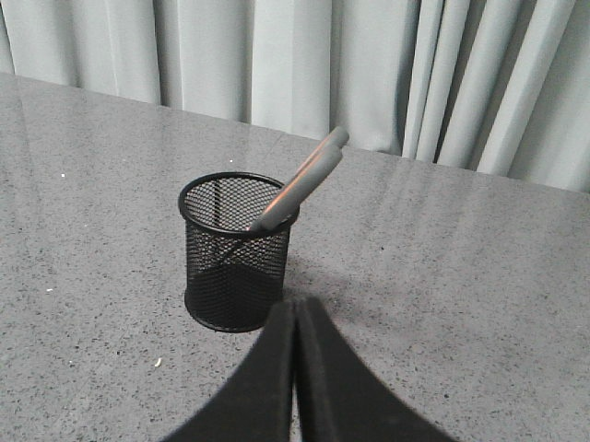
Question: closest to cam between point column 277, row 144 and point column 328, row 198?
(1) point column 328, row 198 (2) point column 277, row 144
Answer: 1

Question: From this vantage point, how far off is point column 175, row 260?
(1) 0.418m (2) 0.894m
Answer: 1

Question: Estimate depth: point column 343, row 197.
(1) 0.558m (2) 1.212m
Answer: 1

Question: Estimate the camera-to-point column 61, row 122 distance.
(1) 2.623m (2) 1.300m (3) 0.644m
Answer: 3

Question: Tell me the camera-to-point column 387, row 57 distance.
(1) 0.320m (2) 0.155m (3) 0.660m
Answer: 3

